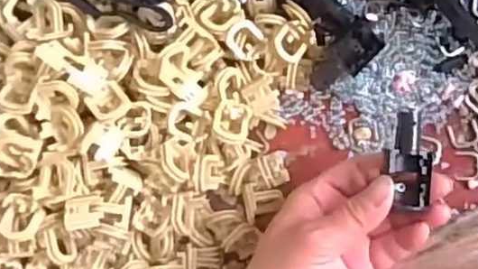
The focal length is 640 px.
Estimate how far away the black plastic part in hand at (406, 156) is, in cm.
34.5
